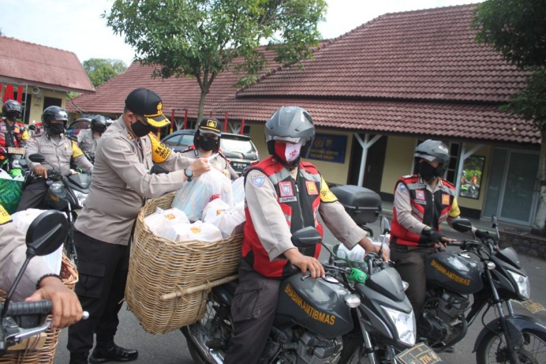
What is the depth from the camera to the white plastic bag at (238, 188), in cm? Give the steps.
Edges: (238, 177), (238, 202)
Physical size parallel to the image plane ~ 21.0 cm
Size in the image = 202 - 177 = 25 px
Focal length ~ 460 px
Depth = focal length * physical size / size in the image = 460 * 21.0 / 25 = 386.4 cm
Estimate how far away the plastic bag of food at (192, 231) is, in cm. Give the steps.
Edges: (162, 235), (222, 236)
Physical size parallel to the image plane ~ 36.7 cm
Size in the image = sqrt((222 - 162)**2 + (236 - 235)**2) = 60 px
Depth = focal length * physical size / size in the image = 460 * 36.7 / 60 = 281.4 cm
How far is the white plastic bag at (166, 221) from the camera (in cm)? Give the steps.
Edges: (148, 229), (183, 211)
Physical size parallel to the image plane ~ 25.3 cm
Size in the image = sqrt((183 - 148)**2 + (229 - 211)**2) = 39 px
Depth = focal length * physical size / size in the image = 460 * 25.3 / 39 = 298.4 cm
